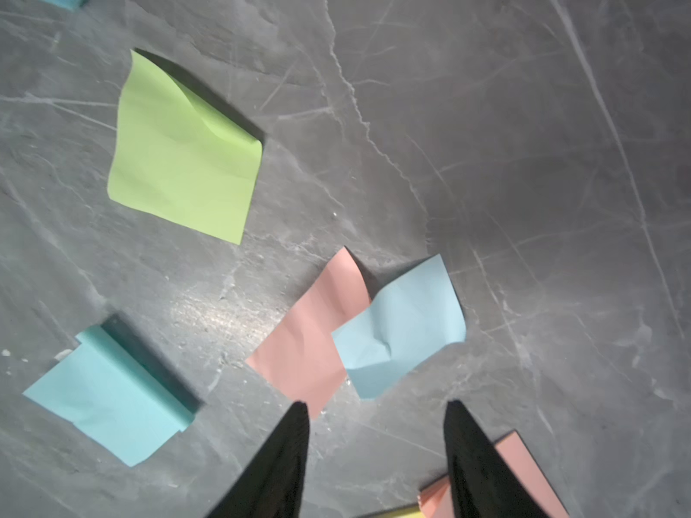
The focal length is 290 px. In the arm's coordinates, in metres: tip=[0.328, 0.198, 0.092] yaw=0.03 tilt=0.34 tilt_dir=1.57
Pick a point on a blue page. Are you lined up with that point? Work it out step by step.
Blue page: pixel (412, 320)
Spot straight below the gripper: (369, 338)
Offset right in the picture ≈ 0.024 m
Offset up in the picture ≈ 0.005 m
Picture right, in the arm's axes = (cos(yaw), sin(yaw)) = (cos(0.03), sin(0.03)) = (1.000, 0.030)
Picture up, in the arm's axes = (-sin(yaw), cos(yaw)) = (-0.030, 1.000)
Move = offset right × picture right + offset up × picture up = 0.024 × (1.000, 0.030) + 0.005 × (-0.030, 1.000) = (0.024, 0.006) m
Goal = tip + move = (0.328, 0.198) + (0.024, 0.006) = (0.352, 0.204) m
Distance to move = √(0.024² + 0.006²) = 0.025 m
Lined up (within 0.02 m)? 0.025 ≥ 0.02, so no
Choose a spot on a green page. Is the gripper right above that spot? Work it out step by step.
Green page: pixel (187, 160)
Spot straight below the gripper: (369, 338)
Offset right in the picture ≈ -0.099 m
Offset up in the picture ≈ 0.088 m
Picture right, in the arm's axes = (cos(yaw), sin(yaw)) = (cos(0.03), sin(0.03)) = (1.000, 0.030)
Picture up, in the arm's axes = (-sin(yaw), cos(yaw)) = (-0.030, 1.000)
Move = offset right × picture right + offset up × picture up = -0.099 × (1.000, 0.030) + 0.088 × (-0.030, 1.000) = (-0.102, 0.085) m
Goal = tip + move = (0.328, 0.198) + (-0.102, 0.085) = (0.226, 0.283) m
Distance to move = √((-0.102)² + 0.085²) = 0.133 m
Lined up (within 0.02 m)? 0.133 ≥ 0.02, so no
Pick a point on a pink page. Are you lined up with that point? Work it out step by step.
Pink page: pixel (296, 360)
Spot straight below the gripper: (369, 338)
Offset right in the picture ≈ -0.039 m
Offset up in the picture ≈ -0.012 m
Picture right, in the arm's axes = (cos(yaw), sin(yaw)) = (cos(0.03), sin(0.03)) = (1.000, 0.030)
Picture up, in the arm's axes = (-sin(yaw), cos(yaw)) = (-0.030, 1.000)
Move = offset right × picture right + offset up × picture up = -0.039 × (1.000, 0.030) + (-0.012) × (-0.030, 1.000) = (-0.039, -0.013) m
Goal = tip + move = (0.328, 0.198) + (-0.039, -0.013) = (0.289, 0.185) m
Distance to move = √((-0.039)² + (-0.013)²) = 0.041 m
Lined up (within 0.02 m)? 0.041 ≥ 0.02, so no
